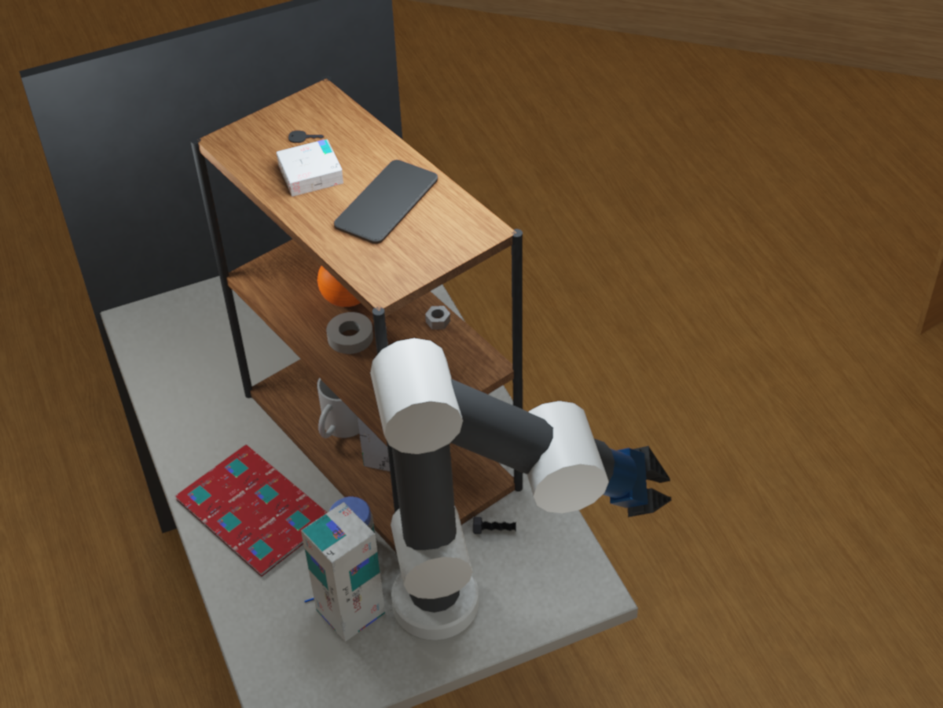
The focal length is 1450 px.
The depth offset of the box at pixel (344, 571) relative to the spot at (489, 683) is -81 cm.
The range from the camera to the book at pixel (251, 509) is 228 cm.
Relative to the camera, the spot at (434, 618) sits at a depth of 210 cm.
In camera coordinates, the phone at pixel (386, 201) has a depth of 194 cm.
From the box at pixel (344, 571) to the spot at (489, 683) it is 91 cm.
